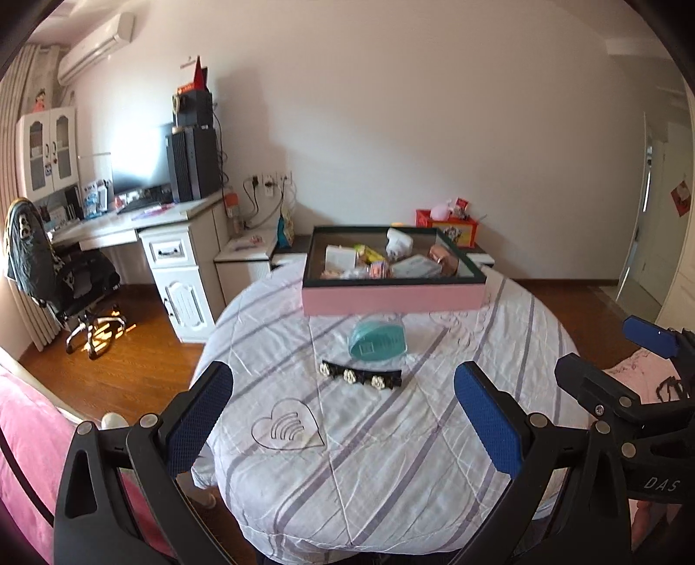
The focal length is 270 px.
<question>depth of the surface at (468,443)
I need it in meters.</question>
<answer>About 0.200 m</answer>
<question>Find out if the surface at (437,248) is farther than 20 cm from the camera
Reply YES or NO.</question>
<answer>YES</answer>
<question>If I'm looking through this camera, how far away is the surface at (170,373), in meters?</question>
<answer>About 1.109 m</answer>
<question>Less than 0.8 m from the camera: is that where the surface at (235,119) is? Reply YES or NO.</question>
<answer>NO</answer>
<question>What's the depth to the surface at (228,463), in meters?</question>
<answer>About 0.190 m</answer>
